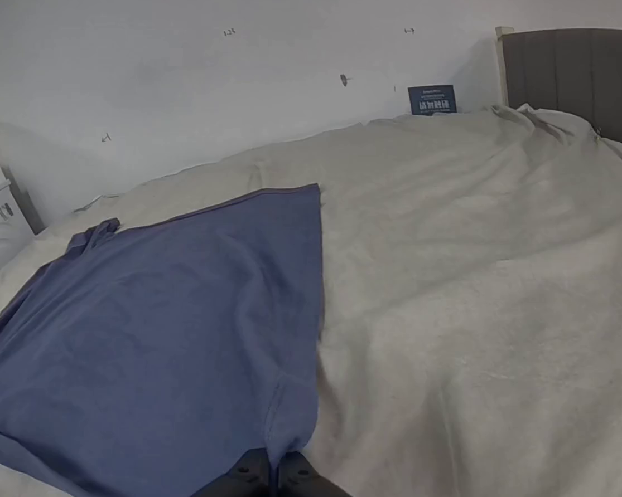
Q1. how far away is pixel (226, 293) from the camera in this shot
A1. around 11.5 in

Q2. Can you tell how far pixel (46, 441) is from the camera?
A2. around 6.7 in

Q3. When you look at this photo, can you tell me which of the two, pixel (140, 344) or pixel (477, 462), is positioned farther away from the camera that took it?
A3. pixel (140, 344)

